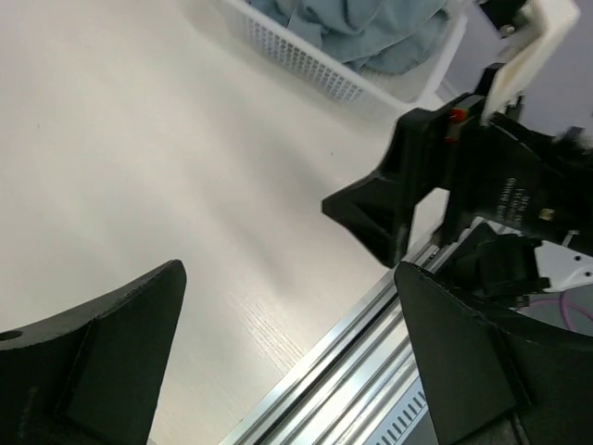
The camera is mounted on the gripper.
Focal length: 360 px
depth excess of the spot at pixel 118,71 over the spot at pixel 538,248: 9.8 cm.
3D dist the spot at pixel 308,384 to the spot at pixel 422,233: 28.0 cm.
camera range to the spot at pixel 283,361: 46.2 cm.
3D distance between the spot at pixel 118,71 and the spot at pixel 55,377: 54.0 cm.
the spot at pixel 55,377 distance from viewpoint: 7.0 cm.
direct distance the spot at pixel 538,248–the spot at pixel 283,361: 33.2 cm.
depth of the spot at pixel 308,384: 46.3 cm.
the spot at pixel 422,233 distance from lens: 55.9 cm.
